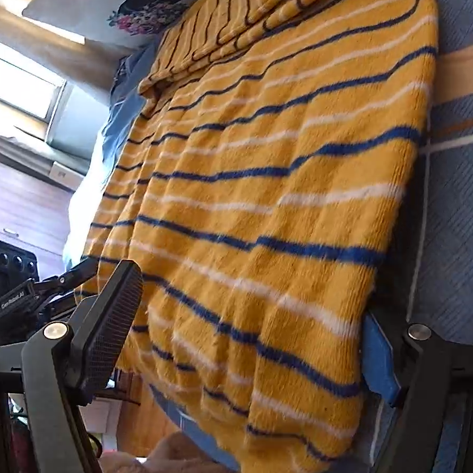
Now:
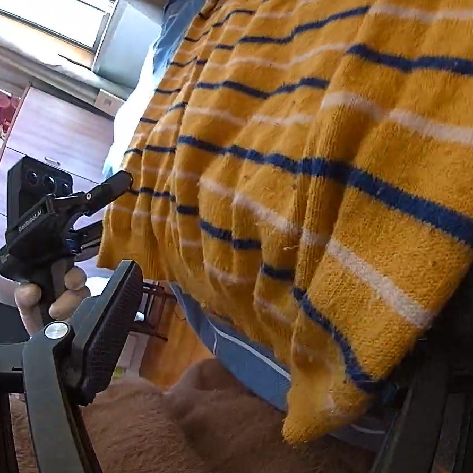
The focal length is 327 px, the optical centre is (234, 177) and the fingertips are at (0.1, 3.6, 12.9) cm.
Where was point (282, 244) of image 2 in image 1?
[208, 377]
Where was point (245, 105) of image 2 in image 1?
[179, 244]
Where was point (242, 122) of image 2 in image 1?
[178, 259]
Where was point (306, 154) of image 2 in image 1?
[223, 319]
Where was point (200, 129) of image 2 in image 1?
[144, 264]
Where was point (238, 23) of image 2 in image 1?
[172, 149]
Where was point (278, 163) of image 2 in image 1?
[203, 314]
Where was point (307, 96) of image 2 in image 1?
[225, 255]
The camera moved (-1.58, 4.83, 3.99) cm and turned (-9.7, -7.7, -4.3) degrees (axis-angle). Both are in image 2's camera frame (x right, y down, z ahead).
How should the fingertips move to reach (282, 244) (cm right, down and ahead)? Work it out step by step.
Match in image 1: (208, 377)
Lens distortion: too large to triangulate
Depth: about 11.6 cm
Right of the camera: about 1.8 cm
Down from the camera: about 2.5 cm
From the fingertips = (right, down, depth) - fingertips = (1.8, 2.5, 11.6) - (0.1, 3.6, 12.9) = (1.7, -1.1, -1.3) cm
Between the fingers? maybe
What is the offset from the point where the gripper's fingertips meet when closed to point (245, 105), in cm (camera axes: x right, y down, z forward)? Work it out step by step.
Match in image 1: (179, 244)
Lens distortion: small
Corrected for the turn = (179, 244) rotated by (9.7, 7.7, 4.3) degrees = (221, 185)
Disparity in y = 185 - 105 = 80 px
Pixels from centre = 185 - 177 = 8 px
Depth = (focal length * move down - pixels from centre * move ahead) / disparity = (327 * 4.83 - 8 * 3.99) / 80 = (1579.41 - 31.92) / 80 = 1547.49 / 80 = 19.3 cm
Right of the camera = (x - centre x) * depth / focal length = (245 - 234) * 19.3 / 327 = 0.6 cm
Down from the camera = (y - centre y) * depth / focal length = (105 - 177) * 19.3 / 327 = -4.2 cm
From the fingertips = (right, down, depth) - fingertips = (0.6, -4.2, 19.3) - (0.1, 3.6, 12.9) = (0.5, -7.8, 6.4) cm
Between the fingers? no
